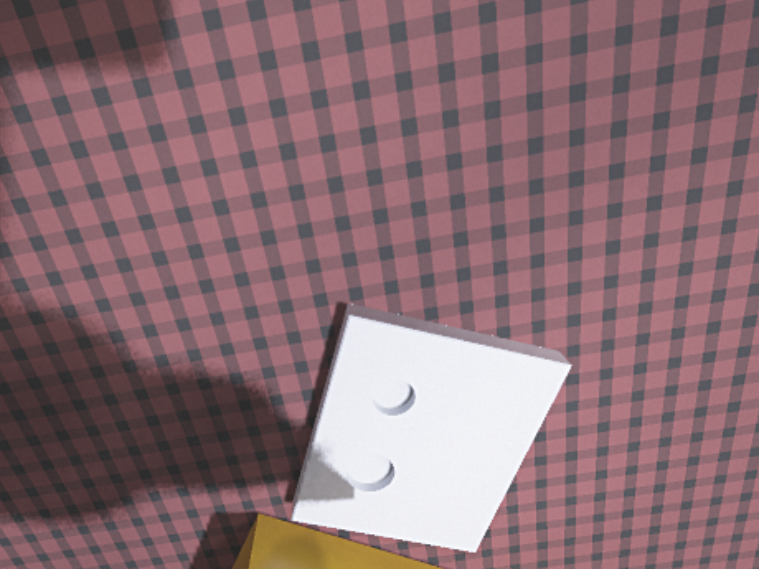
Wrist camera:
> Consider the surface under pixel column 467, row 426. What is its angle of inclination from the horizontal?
0°.
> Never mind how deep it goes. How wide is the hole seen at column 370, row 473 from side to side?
1.4 cm.
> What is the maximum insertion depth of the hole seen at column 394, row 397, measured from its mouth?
0.4 cm.
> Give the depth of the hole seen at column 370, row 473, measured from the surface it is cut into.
0.3 cm.
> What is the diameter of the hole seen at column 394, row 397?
1.2 cm.
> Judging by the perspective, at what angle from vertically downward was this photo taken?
21°.
